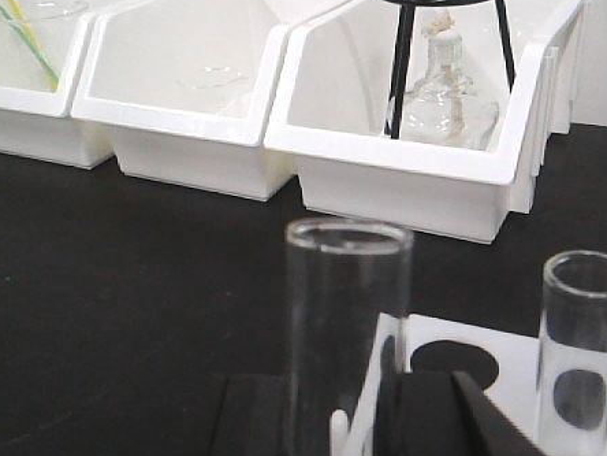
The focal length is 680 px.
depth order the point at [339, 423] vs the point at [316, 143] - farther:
The point at [316, 143]
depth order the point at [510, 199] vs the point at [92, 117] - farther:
The point at [92, 117]
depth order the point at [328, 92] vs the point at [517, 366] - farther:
The point at [328, 92]
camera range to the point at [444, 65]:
45.1 centimeters
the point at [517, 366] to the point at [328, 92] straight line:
31.2 centimeters
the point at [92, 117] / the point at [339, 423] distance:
42.4 centimeters
